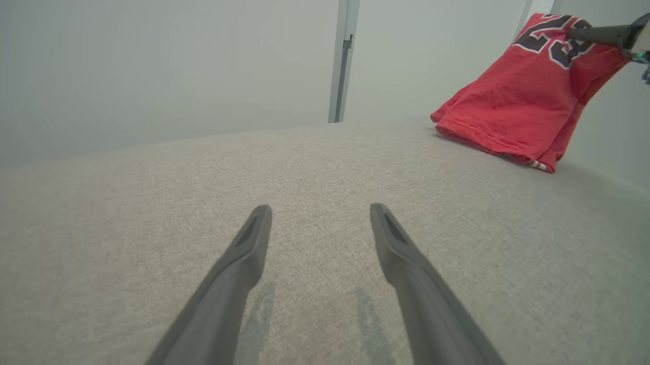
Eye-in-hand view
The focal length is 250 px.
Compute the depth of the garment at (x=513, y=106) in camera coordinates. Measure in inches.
13.0 inches.

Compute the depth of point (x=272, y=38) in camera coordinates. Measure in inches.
22.8 inches.

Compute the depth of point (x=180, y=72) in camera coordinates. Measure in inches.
20.1 inches.

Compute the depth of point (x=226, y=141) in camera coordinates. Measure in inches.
11.8 inches.

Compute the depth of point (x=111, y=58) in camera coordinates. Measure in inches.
17.3 inches.

